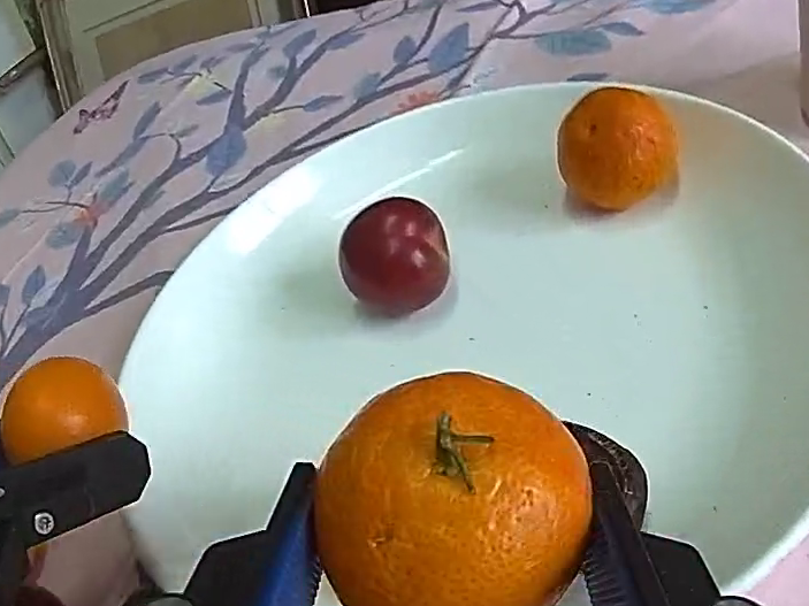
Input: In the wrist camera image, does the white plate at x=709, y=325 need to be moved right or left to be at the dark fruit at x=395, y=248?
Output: Left.
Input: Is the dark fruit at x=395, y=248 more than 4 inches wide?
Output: No.
